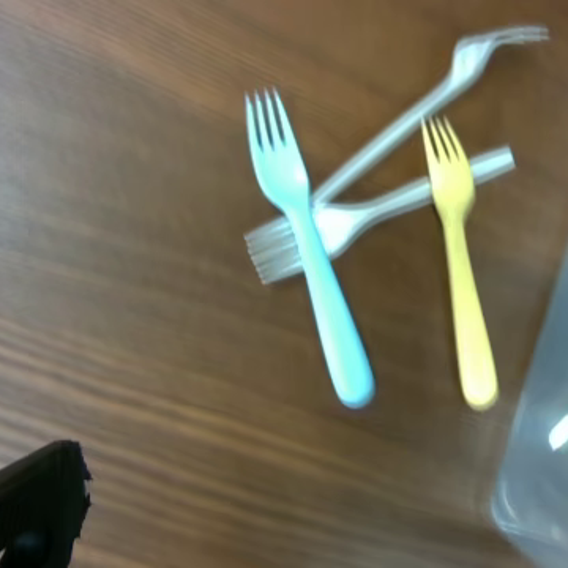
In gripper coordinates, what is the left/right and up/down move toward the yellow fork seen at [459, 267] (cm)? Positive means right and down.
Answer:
[7.0, 4.2]
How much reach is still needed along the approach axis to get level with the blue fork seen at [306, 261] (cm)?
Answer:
16.1
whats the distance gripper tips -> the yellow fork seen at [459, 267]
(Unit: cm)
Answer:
20.2
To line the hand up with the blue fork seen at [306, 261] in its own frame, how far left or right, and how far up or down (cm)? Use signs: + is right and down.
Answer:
[-1.2, 2.8]
